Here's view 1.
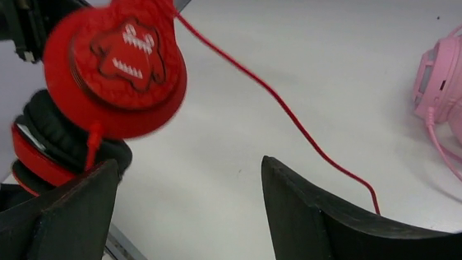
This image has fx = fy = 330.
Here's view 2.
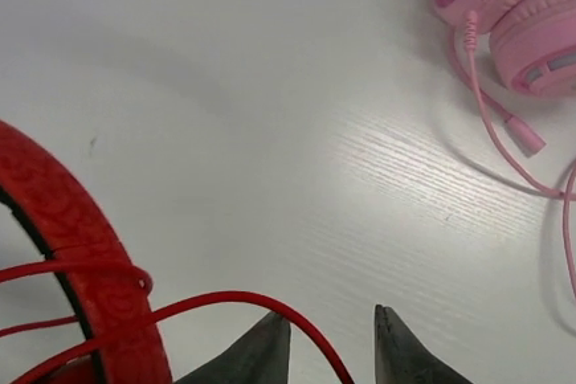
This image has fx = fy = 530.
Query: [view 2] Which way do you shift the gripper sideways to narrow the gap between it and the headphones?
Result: right
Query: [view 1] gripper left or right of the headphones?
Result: right
